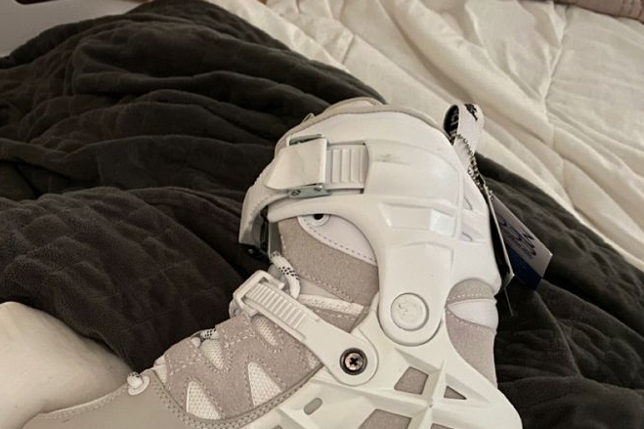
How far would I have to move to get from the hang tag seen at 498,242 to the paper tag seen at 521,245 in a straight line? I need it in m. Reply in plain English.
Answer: Straight line: 0.043 m.
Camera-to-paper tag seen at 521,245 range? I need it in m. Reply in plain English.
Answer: It's about 0.601 m away.
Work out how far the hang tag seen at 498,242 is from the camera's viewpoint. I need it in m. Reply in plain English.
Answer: 0.563 m.
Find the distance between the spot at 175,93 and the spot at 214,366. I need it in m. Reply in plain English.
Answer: That's roughly 0.275 m.
